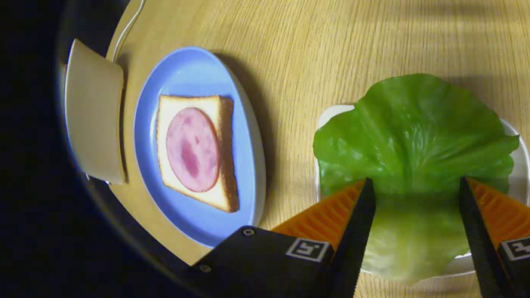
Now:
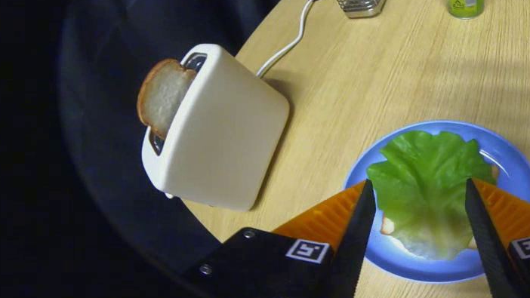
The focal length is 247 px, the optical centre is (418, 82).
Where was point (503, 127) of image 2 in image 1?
[252, 46]
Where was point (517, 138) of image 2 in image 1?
[264, 57]
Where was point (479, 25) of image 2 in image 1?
out of view
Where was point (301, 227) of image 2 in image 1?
on the gripper
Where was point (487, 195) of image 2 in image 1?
on the gripper
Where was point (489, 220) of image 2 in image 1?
on the gripper
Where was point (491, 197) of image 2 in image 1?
on the gripper
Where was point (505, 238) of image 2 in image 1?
on the gripper
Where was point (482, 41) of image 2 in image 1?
out of view
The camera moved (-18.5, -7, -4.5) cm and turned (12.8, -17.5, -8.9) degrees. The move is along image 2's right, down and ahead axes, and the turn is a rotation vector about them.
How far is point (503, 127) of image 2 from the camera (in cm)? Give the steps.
In image 1: (252, 46)
Lens distortion: too large to triangulate
Estimated depth ≈ 27.6 cm
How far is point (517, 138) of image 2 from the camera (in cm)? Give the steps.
In image 1: (264, 57)
Lens distortion: too large to triangulate
Estimated depth ≈ 26.5 cm
